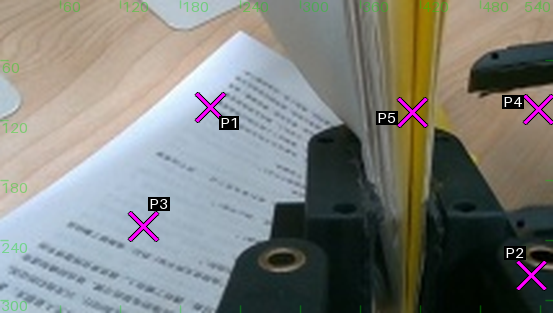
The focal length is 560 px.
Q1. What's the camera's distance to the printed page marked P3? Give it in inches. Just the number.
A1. 9.4

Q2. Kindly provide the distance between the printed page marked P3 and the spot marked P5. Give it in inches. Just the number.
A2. 6.9

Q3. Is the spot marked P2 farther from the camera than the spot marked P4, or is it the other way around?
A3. spot marked P4

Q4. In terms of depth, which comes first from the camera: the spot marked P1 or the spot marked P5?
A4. spot marked P5

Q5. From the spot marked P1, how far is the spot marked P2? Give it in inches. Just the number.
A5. 9.0

